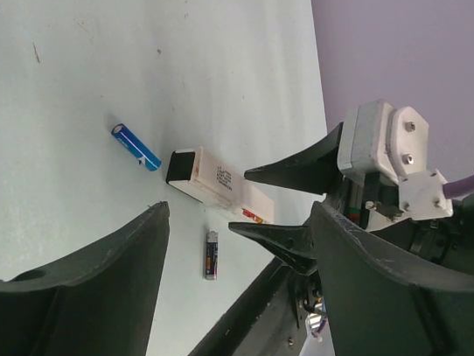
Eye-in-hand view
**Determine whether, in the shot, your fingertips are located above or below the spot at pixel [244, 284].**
above

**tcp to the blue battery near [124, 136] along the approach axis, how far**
~79 mm

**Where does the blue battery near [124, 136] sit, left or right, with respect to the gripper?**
left

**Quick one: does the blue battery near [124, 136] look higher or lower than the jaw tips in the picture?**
higher

